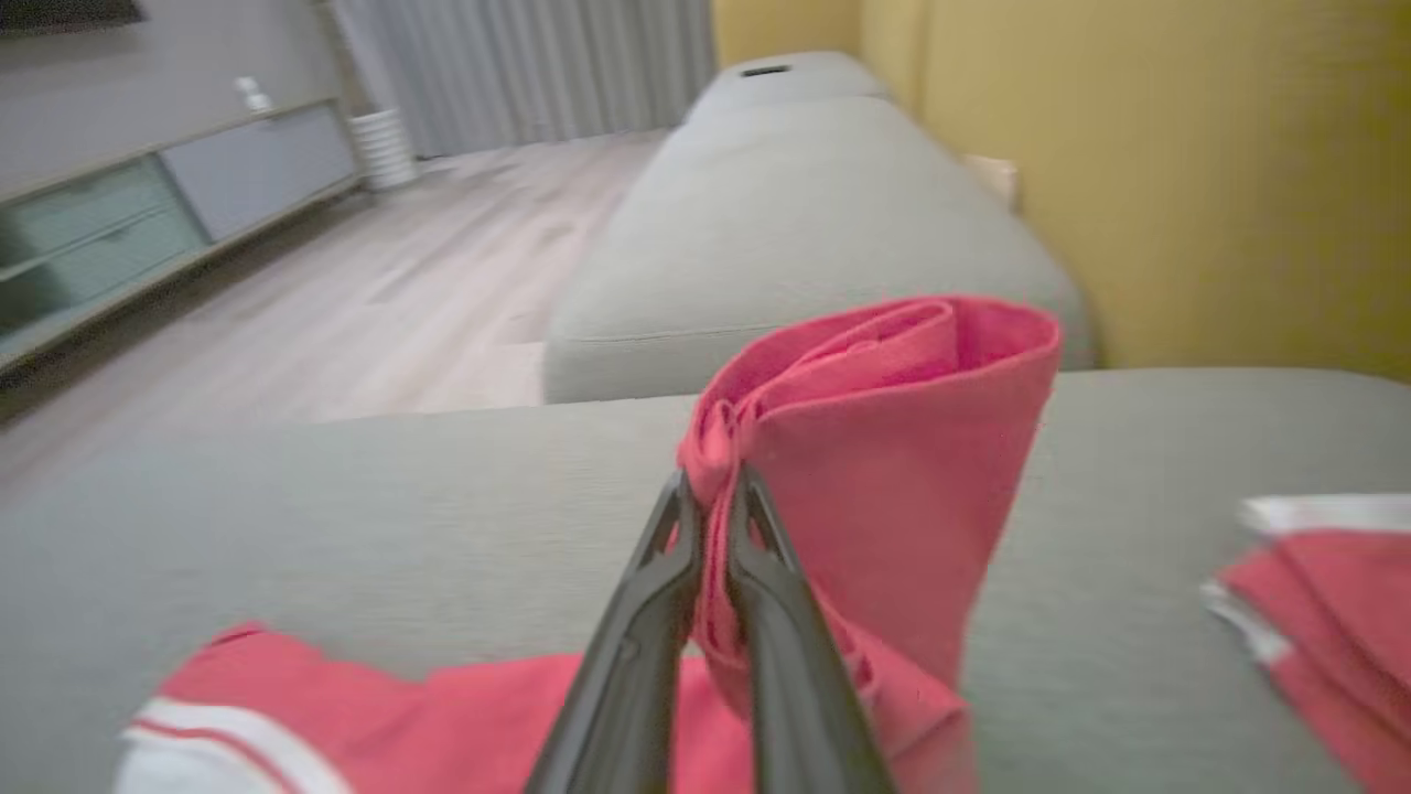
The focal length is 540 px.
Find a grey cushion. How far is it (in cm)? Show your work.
Location: (800, 213)
Edge pixels: (587, 257), (1025, 228)
Apparent span = √((1025 - 587)² + (257 - 228)²) = 439 px
Real span ≈ 50.1 cm
Depth = focal length × real span / apparent span = 540 × 50.1 / 439 = 61.6 cm
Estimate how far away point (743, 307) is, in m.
0.52
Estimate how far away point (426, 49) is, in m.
3.21
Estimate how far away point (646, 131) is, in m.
3.27
